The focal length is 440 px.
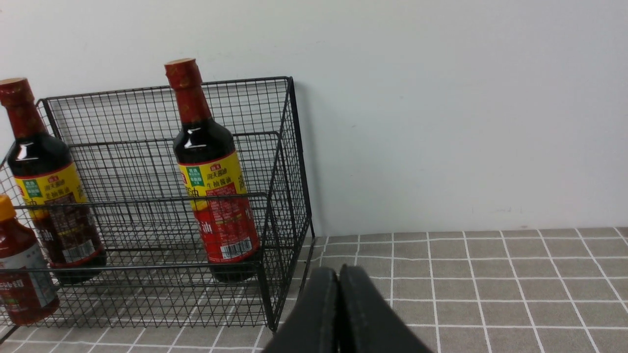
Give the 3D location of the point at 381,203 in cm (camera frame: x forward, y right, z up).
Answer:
(63.3, 8.3, -2.7)

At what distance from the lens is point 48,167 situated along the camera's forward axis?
505mm

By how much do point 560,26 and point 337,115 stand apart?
0.901 ft

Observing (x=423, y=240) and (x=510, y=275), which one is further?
(x=423, y=240)

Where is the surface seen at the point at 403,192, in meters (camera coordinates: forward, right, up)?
(0.621, 0.112, -0.012)

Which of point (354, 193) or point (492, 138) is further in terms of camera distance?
point (354, 193)

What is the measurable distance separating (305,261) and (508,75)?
0.35 meters

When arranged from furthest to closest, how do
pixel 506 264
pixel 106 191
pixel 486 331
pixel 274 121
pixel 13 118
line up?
pixel 106 191, pixel 274 121, pixel 506 264, pixel 13 118, pixel 486 331

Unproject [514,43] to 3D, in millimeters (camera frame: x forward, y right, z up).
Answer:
(515, 220, 162)

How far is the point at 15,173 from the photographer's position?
505mm

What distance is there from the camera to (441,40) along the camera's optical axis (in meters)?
0.52

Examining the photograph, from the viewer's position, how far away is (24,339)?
21.20 inches

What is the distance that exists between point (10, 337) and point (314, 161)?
0.44 meters

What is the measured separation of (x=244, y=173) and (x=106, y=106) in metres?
0.21

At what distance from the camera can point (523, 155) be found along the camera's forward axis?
0.57 metres

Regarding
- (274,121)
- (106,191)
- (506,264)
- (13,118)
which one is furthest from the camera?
(106,191)

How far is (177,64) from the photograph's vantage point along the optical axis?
0.43 meters

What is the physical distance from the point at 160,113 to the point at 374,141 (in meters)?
0.30

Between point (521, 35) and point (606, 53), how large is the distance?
0.10 metres

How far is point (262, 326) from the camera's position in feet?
1.66

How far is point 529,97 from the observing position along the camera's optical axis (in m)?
0.54

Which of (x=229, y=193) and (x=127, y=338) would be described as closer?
(x=229, y=193)

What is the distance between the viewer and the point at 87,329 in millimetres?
541
